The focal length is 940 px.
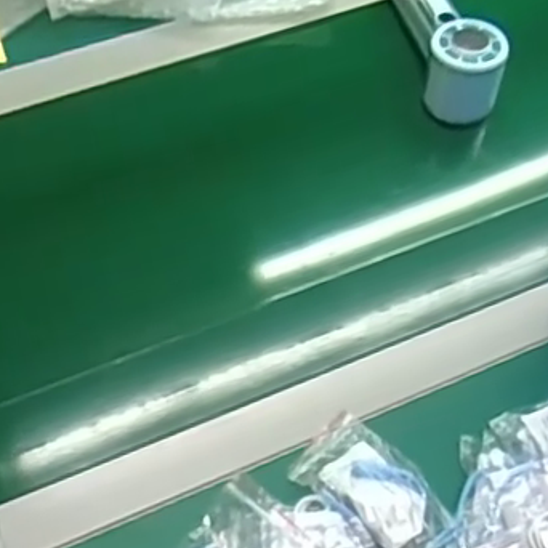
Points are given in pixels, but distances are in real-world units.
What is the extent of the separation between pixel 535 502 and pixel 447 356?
0.497 feet

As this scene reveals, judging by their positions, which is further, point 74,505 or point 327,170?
point 327,170

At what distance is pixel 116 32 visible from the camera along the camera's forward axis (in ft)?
2.599

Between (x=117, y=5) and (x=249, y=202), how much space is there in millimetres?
309

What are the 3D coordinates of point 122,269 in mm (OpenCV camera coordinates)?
(-170, -3, 1059)

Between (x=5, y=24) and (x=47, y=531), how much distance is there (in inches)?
16.89

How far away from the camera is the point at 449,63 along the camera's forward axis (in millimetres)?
718

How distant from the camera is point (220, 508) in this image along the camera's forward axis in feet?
1.831

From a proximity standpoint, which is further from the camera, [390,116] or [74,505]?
[390,116]

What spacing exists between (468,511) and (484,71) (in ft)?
1.117

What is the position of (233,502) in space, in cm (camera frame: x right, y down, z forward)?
(-2.5, 13.8, 55.8)

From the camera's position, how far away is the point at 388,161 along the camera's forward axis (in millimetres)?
981

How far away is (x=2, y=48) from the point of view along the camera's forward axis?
2.557 ft

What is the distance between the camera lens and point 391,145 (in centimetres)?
97.3

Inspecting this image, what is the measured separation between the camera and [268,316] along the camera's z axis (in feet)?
3.394

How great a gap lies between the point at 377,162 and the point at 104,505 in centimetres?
53.2

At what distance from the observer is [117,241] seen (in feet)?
3.455

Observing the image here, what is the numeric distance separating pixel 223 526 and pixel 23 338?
556 millimetres

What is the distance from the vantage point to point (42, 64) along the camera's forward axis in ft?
2.565

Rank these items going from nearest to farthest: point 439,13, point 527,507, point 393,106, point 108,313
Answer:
point 527,507, point 439,13, point 393,106, point 108,313

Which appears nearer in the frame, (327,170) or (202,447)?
(202,447)

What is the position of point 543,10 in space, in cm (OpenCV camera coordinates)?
(21.5, -20.9, 76.9)

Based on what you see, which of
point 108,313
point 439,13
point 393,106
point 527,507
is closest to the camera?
point 527,507
